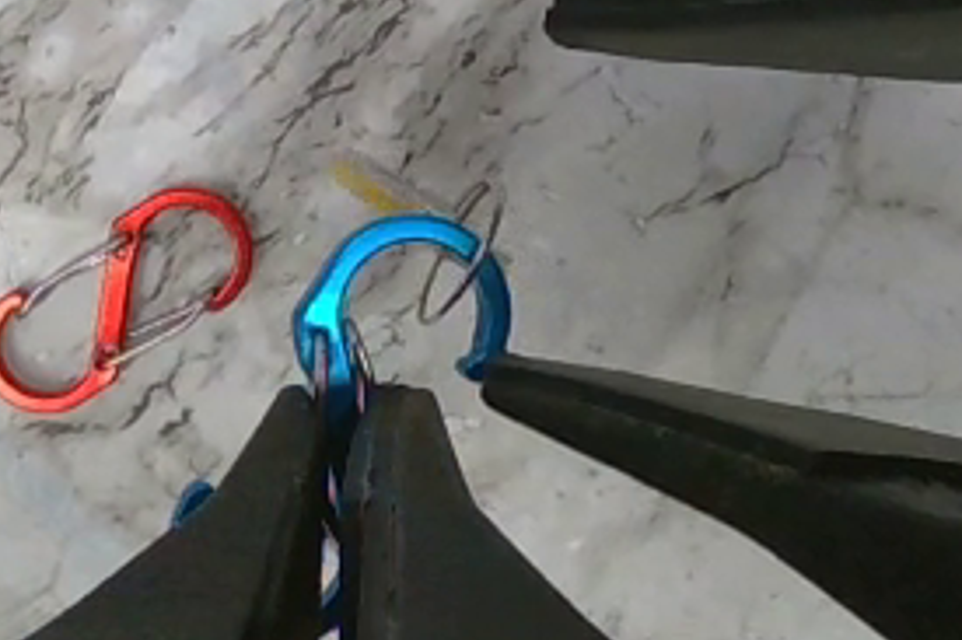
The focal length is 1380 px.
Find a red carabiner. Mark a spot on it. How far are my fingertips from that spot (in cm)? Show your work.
Where the fingertips would meet: at (352, 420), depth ≈ 14.9 cm
Red carabiner: at (113, 316), depth ≈ 22.9 cm
Forward = object depth - fingertip depth = 22.9 - 14.9 = 8.0 cm
Right of the fingertips ≈ -4.4 cm
Down from the fingertips ≈ -0.7 cm
Distance = √(forward² + right² + down²) = √(8.0² + (-4.4)² + (-0.7)²) = 9.2 cm
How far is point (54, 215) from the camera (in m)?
0.230
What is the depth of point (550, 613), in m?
0.084
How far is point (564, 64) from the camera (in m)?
0.228
